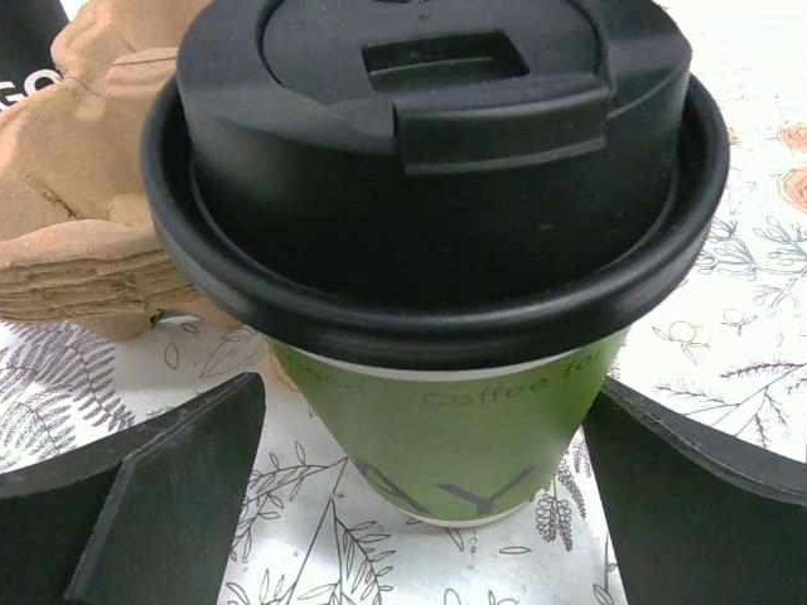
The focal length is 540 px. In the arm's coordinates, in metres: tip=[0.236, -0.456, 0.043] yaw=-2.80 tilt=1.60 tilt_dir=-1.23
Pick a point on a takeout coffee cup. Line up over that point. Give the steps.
Takeout coffee cup: pixel (434, 167)
Spot straight below the gripper: (432, 432)
Gap right in the image ≈ 0.009 m
Gap up in the image ≈ -0.036 m, ignoring height (the point only appears above the landing spot because of the viewpoint)
Image right, in the arm's axes = (cos(yaw), sin(yaw)) = (cos(-2.80), sin(-2.80)) = (-0.942, -0.335)
Image up, in the arm's axes = (-sin(yaw), cos(yaw)) = (0.335, -0.942)
Move = gap right × image right + gap up × image up = 0.009 × (-0.942, -0.335) + (-0.036) × (0.335, -0.942) = (-0.021, 0.031) m
Goal = tip + move = (0.236, -0.456) + (-0.021, 0.031) = (0.215, -0.425) m
Distance to move = √((-0.021)² + 0.031²) = 0.037 m
Lined up to begin with (within 0.02 m)? 0.037 ≥ 0.02, so no
